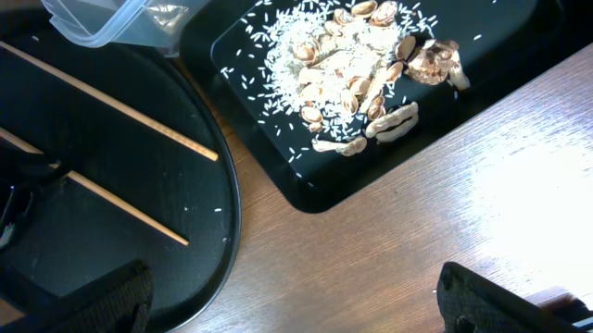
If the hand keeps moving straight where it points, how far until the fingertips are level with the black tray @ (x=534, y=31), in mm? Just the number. 188
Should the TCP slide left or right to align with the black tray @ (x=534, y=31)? right
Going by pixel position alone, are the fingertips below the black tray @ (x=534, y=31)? yes
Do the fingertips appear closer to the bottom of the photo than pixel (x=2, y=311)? no
